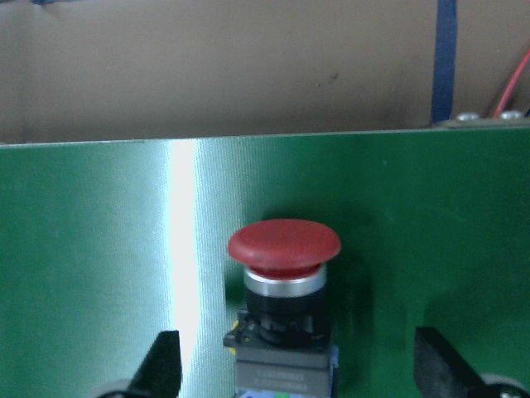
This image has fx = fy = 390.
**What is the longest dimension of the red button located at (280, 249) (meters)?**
0.039 m

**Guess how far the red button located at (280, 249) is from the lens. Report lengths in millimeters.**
129 mm

